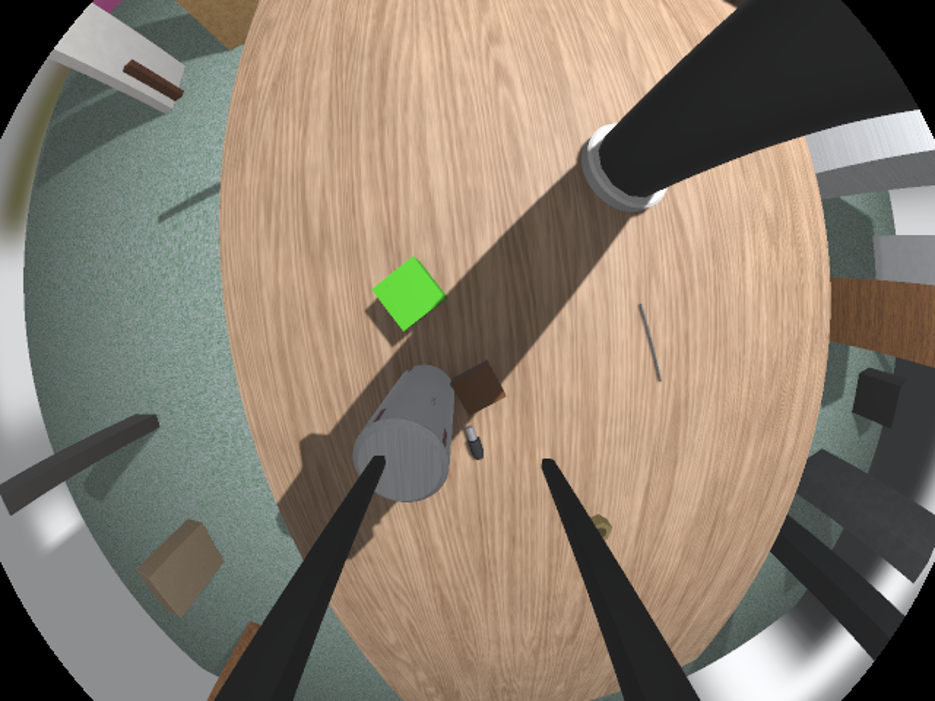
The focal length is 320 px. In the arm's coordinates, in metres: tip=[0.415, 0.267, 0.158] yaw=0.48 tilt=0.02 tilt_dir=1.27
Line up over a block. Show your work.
Block: at (478, 387)
Spot straight below the gripper: (462, 365)
Gap right in the image ≈ 0.014 m
Gap up in the image ≈ -0.014 m
Image right, in the arm's axes = (cos(yaw), sin(yaw)) = (cos(0.48), sin(0.48)) = (0.887, 0.462)
Image up, in the arm's axes = (-sin(yaw), cos(yaw)) = (-0.462, 0.887)
Move = gap right × image right + gap up × image up = 0.014 × (0.887, 0.462) + (-0.014) × (-0.462, 0.887) = (0.019, -0.006) m
Target = tip + move = (0.415, 0.267) + (0.019, -0.006) = (0.434, 0.261) m
Length of the move = √(0.019² + (-0.006)²) = 0.01992 m
Already lined up (within 0.02 m)? 0.01992 < 0.02, so yes
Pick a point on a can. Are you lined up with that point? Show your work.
Can: at (411, 435)
Spot straight below the gripper: (462, 365)
Gap right in the image ≈ -0.026 m
Gap up in the image ≈ -0.006 m
Image right, in the arm's axes = (cos(yaw), sin(yaw)) = (cos(0.48), sin(0.48)) = (0.887, 0.462)
Image up, in the arm's axes = (-sin(yaw), cos(yaw)) = (-0.462, 0.887)
Move = gap right × image right + gap up × image up = -0.026 × (0.887, 0.462) + (-0.006) × (-0.462, 0.887) = (-0.020, -0.017) m
Target = tip + move = (0.415, 0.267) + (-0.020, -0.017) = (0.395, 0.250) m
Length of the move = √((-0.020)² + (-0.017)²) = 0.026 m
Lined up (within 0.02 m)? 0.026 ≥ 0.02, so no
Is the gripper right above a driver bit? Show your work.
Driver bit: at (650, 341)
Spot straight below the gripper: (462, 365)
Gap right in the image ≈ 0.187 m
Gap up in the image ≈ 0.027 m
Image right, in the arm's axes = (cos(yaw), sin(yaw)) = (cos(0.48), sin(0.48)) = (0.887, 0.462)
Image up, in the arm's axes = (-sin(yaw), cos(yaw)) = (-0.462, 0.887)
Move = gap right × image right + gap up × image up = 0.187 × (0.887, 0.462) + 0.027 × (-0.462, 0.887) = (0.153, 0.110) m
Target = tip + move = (0.415, 0.267) + (0.153, 0.110) = (0.568, 0.377) m
Length of the move = √(0.153² + 0.110²) = 0.188 m
Lined up (within 0.02 m)? 0.188 ≥ 0.02, so no
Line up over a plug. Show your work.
Plug: at (474, 443)
Spot straight below the gripper: (462, 365)
Gap right in the image ≈ 0.012 m
Gap up in the image ≈ -0.070 m
Image right, in the arm's axes = (cos(yaw), sin(yaw)) = (cos(0.48), sin(0.48)) = (0.887, 0.462)
Image up, in the arm's axes = (-sin(yaw), cos(yaw)) = (-0.462, 0.887)
Move = gap right × image right + gap up × image up = 0.012 × (0.887, 0.462) + (-0.070) × (-0.462, 0.887) = (0.043, -0.057) m
Target = tip + move = (0.415, 0.267) + (0.043, -0.057) = (0.458, 0.210) m
Length of the move = √(0.043² + (-0.057)²) = 0.071 m
Already lined up (within 0.02 m)? 0.071 ≥ 0.02, so no
